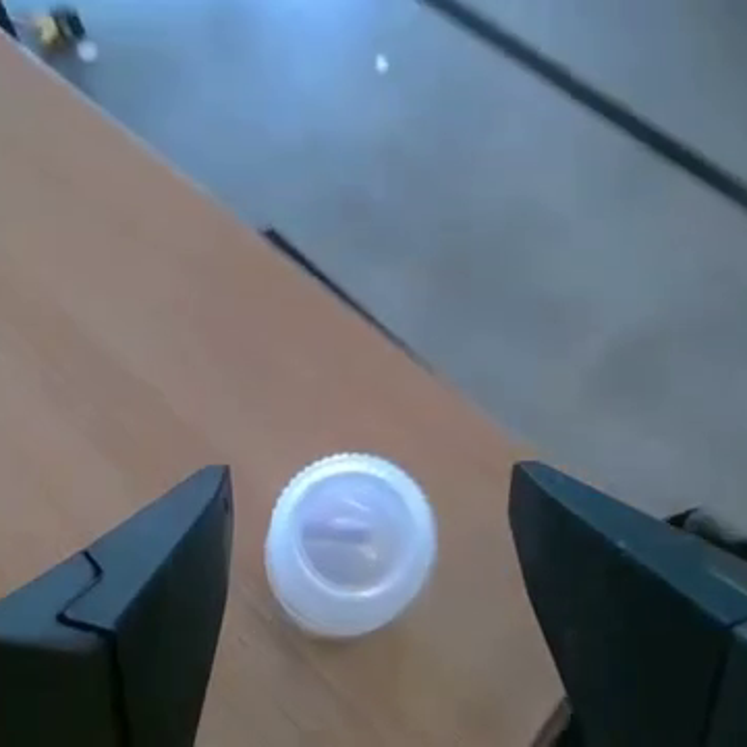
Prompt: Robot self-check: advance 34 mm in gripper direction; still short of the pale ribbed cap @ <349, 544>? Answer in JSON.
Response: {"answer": false}

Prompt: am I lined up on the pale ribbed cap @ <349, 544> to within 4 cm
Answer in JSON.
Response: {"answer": true}

